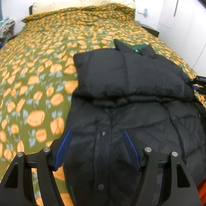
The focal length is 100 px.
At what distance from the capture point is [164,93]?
0.724 feet

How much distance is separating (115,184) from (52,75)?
0.335 m

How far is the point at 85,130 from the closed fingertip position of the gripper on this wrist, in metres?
0.062

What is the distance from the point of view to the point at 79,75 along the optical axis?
24.7 cm

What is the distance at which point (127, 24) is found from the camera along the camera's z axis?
84.0cm

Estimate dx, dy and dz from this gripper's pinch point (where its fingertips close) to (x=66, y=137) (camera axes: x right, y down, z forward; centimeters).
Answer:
(-3.0, -0.2, -3.5)

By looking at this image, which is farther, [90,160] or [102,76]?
[102,76]

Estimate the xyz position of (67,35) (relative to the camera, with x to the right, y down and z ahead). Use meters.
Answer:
(-0.230, -0.459, 0.511)

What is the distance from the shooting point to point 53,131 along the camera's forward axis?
185 mm

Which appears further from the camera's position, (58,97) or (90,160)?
(58,97)

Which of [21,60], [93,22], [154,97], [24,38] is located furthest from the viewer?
[93,22]

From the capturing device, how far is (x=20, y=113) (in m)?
0.192

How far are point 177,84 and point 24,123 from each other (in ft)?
1.529

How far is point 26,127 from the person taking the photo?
0.575ft

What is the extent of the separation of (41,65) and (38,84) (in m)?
0.109

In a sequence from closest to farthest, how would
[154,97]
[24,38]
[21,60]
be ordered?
1. [154,97]
2. [21,60]
3. [24,38]

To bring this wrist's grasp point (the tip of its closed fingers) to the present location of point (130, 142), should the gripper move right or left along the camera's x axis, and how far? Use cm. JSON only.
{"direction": "right", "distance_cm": 3.7}

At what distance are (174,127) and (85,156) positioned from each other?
21.3 centimetres

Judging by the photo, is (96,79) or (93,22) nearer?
(96,79)

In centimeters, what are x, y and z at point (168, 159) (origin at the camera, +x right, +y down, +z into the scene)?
(5.8, 4.8, 6.0)

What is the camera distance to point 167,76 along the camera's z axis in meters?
0.256

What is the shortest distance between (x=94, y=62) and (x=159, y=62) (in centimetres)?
24.4

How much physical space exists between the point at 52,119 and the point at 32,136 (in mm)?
67

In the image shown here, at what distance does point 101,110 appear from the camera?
21.7 cm

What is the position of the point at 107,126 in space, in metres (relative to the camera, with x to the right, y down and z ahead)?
(0.010, 0.049, 0.195)

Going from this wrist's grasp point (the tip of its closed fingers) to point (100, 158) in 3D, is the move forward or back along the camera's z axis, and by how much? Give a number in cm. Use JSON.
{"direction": "forward", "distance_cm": 2.5}

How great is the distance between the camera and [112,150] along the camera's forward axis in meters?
0.164
